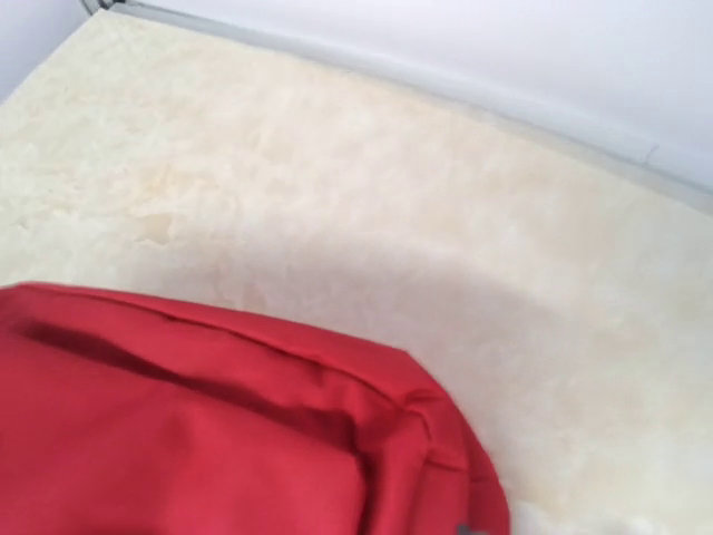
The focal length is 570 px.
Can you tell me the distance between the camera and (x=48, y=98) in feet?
1.816

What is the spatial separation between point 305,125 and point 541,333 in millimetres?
245

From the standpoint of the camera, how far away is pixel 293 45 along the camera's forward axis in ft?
1.656

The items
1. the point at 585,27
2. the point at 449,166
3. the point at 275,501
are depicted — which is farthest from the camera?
the point at 449,166

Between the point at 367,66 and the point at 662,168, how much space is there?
9.87 inches

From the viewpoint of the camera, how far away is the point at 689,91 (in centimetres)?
30.9

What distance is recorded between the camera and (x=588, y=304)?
32.6 cm

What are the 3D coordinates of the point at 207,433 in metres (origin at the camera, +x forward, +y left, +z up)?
(0.268, 0.070, -0.081)

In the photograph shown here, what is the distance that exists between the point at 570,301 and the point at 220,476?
222 mm

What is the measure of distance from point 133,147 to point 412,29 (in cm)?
25.9

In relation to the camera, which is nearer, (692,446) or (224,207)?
(692,446)

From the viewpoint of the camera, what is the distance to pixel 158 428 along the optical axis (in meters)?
0.267

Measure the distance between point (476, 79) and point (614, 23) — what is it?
12.6 cm

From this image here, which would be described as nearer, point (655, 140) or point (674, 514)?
point (674, 514)

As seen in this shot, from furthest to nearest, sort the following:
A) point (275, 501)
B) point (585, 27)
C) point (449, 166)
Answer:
point (449, 166)
point (585, 27)
point (275, 501)

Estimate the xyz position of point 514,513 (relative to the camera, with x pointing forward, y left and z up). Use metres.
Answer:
(0.278, -0.085, -0.128)

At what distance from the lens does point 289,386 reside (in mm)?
286

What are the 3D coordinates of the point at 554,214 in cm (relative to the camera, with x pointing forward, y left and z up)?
(36.1, -13.4, 3.5)

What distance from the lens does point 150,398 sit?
27.2cm

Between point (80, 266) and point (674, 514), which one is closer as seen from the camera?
point (674, 514)

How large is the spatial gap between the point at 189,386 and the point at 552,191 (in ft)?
0.854

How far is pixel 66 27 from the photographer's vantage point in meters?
0.663

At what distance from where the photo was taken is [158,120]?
1.601ft
